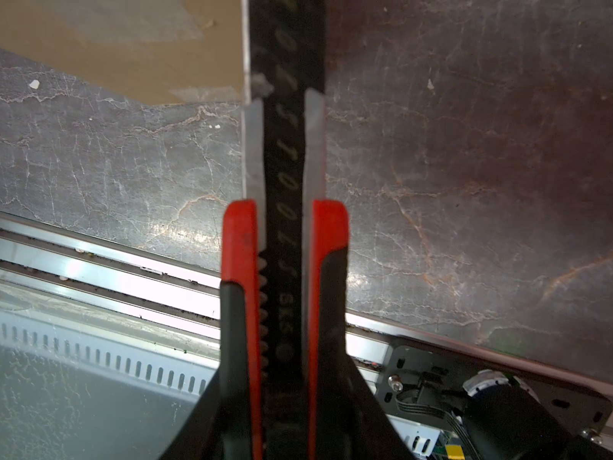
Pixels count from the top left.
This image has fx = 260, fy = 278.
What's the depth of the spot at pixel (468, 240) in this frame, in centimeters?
23.4

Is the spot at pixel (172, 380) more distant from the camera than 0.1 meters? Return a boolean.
true

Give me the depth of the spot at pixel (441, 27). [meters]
0.199

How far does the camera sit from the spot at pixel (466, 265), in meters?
0.239

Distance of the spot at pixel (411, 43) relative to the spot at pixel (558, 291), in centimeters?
23.1

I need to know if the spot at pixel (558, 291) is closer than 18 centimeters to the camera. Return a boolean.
false

